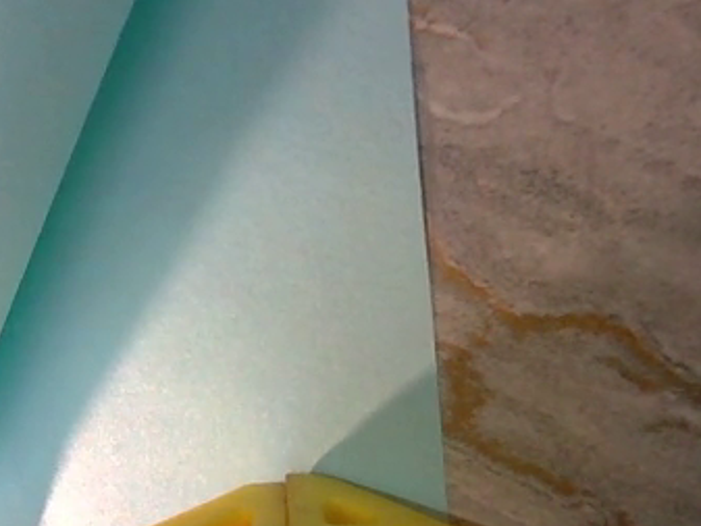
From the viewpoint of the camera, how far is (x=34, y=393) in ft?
0.374

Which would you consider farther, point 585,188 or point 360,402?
point 360,402

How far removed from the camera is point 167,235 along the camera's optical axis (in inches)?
3.49

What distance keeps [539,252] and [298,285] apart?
25 mm

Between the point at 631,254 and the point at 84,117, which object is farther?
the point at 84,117

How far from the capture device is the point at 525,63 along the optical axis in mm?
62

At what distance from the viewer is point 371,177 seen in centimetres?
7.3

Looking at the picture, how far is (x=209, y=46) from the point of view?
0.250 ft

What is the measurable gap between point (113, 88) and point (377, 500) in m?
0.051

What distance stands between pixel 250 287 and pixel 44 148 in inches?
1.21

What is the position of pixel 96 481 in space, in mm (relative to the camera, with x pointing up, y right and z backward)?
(-31, -36, -115)

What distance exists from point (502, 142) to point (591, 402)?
0.023m

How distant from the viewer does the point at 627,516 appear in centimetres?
7.3

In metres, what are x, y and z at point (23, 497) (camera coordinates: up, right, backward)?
(-0.038, -0.052, -0.128)

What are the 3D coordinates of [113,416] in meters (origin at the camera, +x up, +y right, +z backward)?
(-0.020, -0.032, -0.107)

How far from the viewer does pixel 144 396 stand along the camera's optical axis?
4.01 inches

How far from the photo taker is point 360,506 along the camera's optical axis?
0.277 feet

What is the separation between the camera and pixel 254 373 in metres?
0.090

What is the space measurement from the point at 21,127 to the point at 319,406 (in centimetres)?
4.7
